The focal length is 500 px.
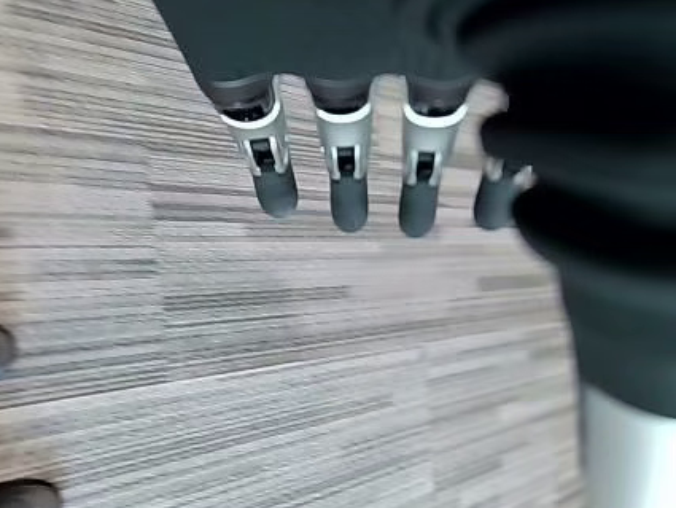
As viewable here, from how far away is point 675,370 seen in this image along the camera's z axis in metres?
0.06

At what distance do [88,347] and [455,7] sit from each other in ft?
1.97

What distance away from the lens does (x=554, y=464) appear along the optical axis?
3.248 feet

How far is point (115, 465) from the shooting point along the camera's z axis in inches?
22.91

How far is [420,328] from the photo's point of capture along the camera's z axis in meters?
0.82

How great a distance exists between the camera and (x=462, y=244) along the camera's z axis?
0.87m

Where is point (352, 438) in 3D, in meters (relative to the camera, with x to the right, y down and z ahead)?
(0.021, 0.282, 0.740)

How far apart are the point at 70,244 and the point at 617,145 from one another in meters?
0.60

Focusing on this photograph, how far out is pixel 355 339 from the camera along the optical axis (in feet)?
2.47

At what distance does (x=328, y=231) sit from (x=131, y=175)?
0.26m

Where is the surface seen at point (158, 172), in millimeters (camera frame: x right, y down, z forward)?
(-199, -89, 614)

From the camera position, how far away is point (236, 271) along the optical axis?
26.02 inches

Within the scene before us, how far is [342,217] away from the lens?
185 millimetres

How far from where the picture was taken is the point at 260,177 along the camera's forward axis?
167mm

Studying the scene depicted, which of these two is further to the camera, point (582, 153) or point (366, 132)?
point (366, 132)

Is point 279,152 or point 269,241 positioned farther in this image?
point 269,241

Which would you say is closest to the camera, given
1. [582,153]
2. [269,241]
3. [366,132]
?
[582,153]

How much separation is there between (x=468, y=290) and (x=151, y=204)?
0.53 meters

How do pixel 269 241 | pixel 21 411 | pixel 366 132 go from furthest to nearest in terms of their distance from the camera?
pixel 269 241, pixel 21 411, pixel 366 132

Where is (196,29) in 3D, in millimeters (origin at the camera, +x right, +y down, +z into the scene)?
(-20, -33, 82)

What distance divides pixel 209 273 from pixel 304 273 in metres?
0.13

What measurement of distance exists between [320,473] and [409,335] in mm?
254

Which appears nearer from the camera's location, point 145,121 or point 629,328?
point 629,328
